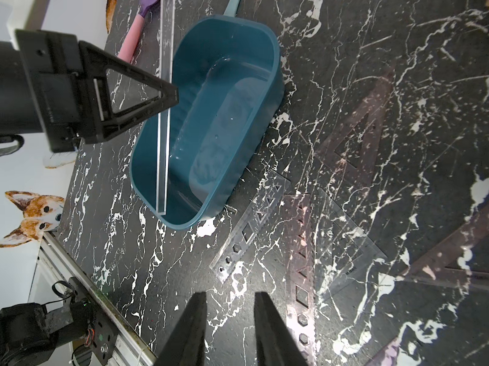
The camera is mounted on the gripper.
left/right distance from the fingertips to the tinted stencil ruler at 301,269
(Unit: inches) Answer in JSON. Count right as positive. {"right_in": 3.0}
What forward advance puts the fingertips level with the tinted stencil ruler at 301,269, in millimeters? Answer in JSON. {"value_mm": 113}
